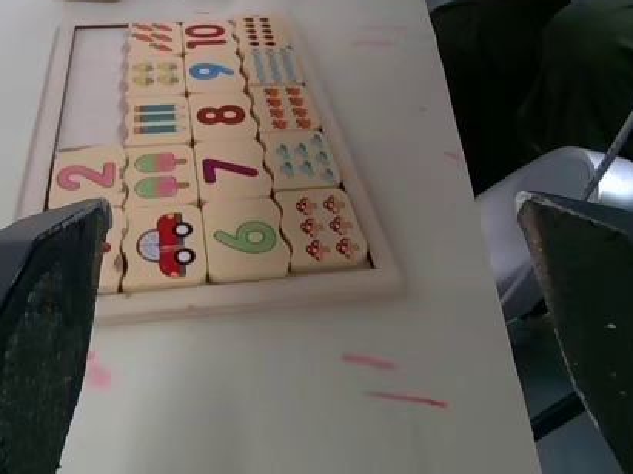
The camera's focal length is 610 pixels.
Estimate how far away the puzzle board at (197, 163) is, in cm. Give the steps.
Actual size ≈ 13.2 cm
Opposite edges: (23, 181), (346, 149)
Apparent size = √((346 − 23)² + (181 − 149)²) = 325 px
Distance = focal length × actual size ÷ apparent size = 610 × 13.2 ÷ 325 = 24.8 cm
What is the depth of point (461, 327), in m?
0.198
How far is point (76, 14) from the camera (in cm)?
35.1
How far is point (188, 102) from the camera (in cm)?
27.9
